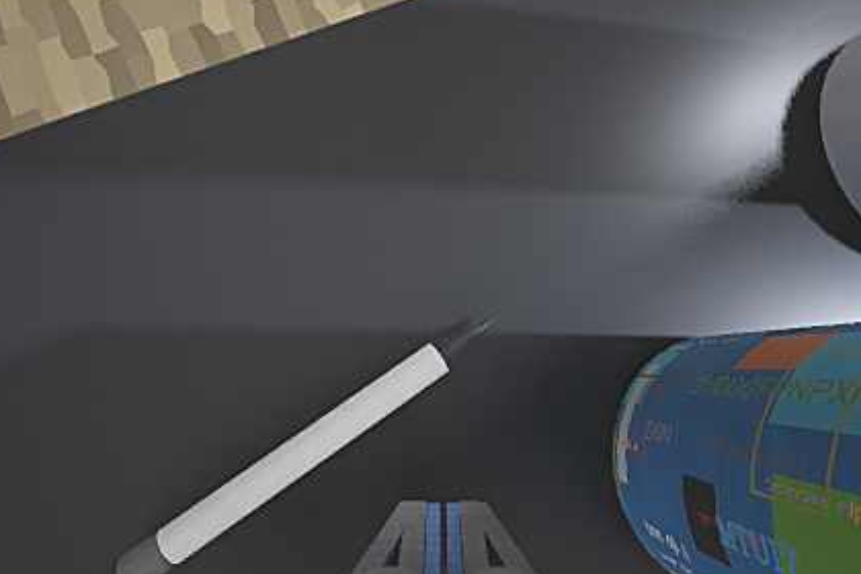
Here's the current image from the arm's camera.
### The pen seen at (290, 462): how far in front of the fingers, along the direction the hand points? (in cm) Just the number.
2.7

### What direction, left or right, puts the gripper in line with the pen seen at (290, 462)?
left

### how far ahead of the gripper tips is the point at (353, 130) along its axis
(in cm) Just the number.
6.7

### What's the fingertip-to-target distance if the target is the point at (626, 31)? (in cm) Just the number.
15.5

